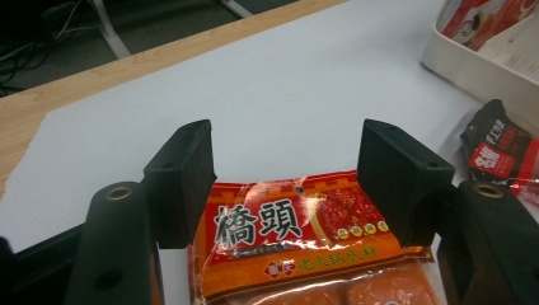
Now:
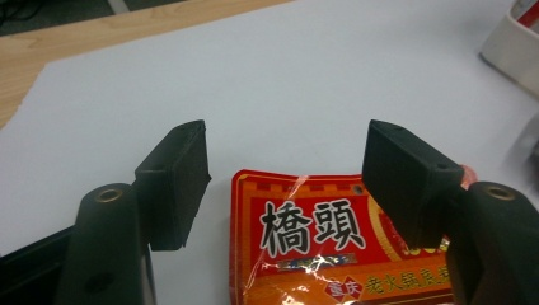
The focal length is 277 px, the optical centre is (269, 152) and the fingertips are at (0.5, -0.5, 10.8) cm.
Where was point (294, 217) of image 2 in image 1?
[243, 217]
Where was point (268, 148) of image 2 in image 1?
[226, 163]
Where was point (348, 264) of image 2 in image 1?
[286, 250]
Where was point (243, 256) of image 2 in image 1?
[199, 250]
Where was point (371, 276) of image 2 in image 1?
[304, 258]
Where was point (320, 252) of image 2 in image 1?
[264, 242]
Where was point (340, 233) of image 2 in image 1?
[281, 226]
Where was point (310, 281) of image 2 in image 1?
[254, 265]
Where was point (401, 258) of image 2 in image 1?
[331, 242]
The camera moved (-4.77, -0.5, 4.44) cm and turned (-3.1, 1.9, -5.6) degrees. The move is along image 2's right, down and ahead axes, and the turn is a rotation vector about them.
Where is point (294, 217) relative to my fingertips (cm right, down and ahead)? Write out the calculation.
Same point in image 1: (243, 217)
Lens distortion: small
Without the rotation = (243, 217) rotated by (3.1, -1.9, 5.6) degrees = (229, 198)
Shift in x = 229 - 294 = -65 px
Pixels from centre = 229 - 269 = -40 px
Depth = (focal length * move right - pixels from centre * move ahead) / shift = (277 * (-4.77) - (-40) * 4.44) / (-65) = (-1321.29 - (-177.6)) / (-65) = -1143.69 / (-65) = 17.6 cm
Right of the camera = (x - centre x) * depth / focal length = (294 - 269) * 17.6 / 277 = 1.6 cm
Down from the camera = (y - centre y) * depth / focal length = (217 - 152) * 17.6 / 277 = 4.1 cm
From the fingertips = (right, down, depth) - fingertips = (1.6, 4.1, 17.6) - (0.5, -0.5, 10.8) = (1.1, 4.6, 6.8) cm
Would closing now pinch that exact spot? no
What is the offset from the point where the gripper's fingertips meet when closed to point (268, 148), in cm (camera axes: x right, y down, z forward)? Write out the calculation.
Same point in image 1: (226, 163)
Lens distortion: small
Without the rotation = (226, 163) rotated by (3.1, -1.9, 5.6) degrees = (216, 143)
Shift in x = 216 - 268 = -52 px
Pixels from centre = 216 - 269 = -53 px
Depth = (focal length * move right - pixels from centre * move ahead) / shift = (277 * (-4.77) - (-53) * 4.44) / (-52) = (-1321.29 - (-235.32)) / (-52) = -1085.97 / (-52) = 20.9 cm
Right of the camera = (x - centre x) * depth / focal length = (268 - 269) * 20.9 / 277 = -0.1 cm
Down from the camera = (y - centre y) * depth / focal length = (148 - 152) * 20.9 / 277 = -0.3 cm
From the fingertips = (right, down, depth) - fingertips = (-0.1, -0.3, 20.9) - (0.5, -0.5, 10.8) = (-0.6, 0.2, 10.1) cm
Would closing now pinch that exact spot? no
